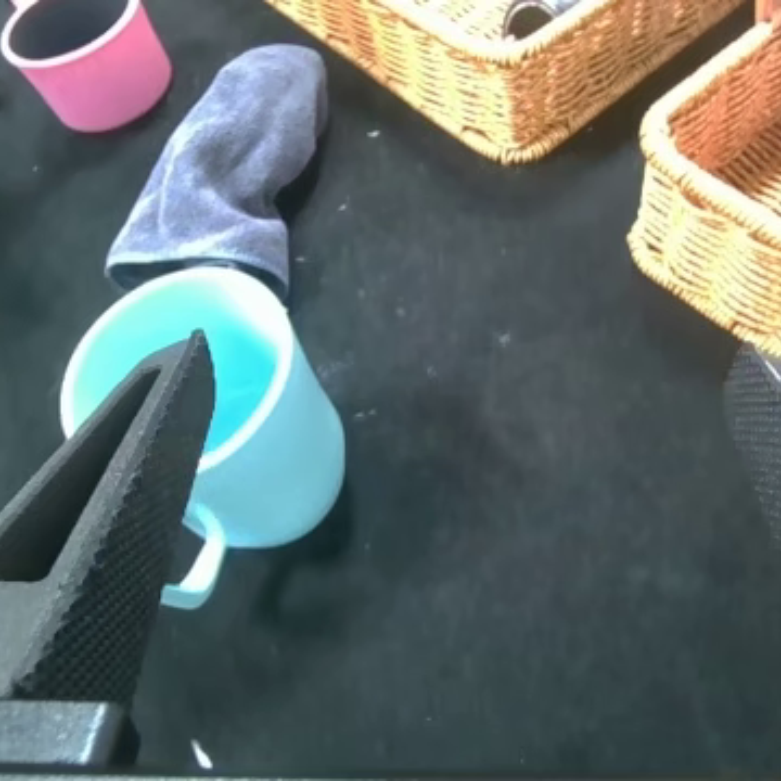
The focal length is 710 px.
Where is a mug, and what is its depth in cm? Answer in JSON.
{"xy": [270, 478], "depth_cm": 23.6}
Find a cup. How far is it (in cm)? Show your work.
Position in the image: (85, 50)
Edges: (14, 66), (170, 66)
Span in pixels = 170 - 14 = 156 px
Actual span ≈ 8.9 cm
Distance = focal length × actual span / span in pixels = 710 × 8.9 / 156 = 40.5 cm
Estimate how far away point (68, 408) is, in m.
0.227
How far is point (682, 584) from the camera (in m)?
0.253
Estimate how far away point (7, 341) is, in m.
0.377
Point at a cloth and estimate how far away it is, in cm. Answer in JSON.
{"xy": [239, 150], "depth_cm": 35.3}
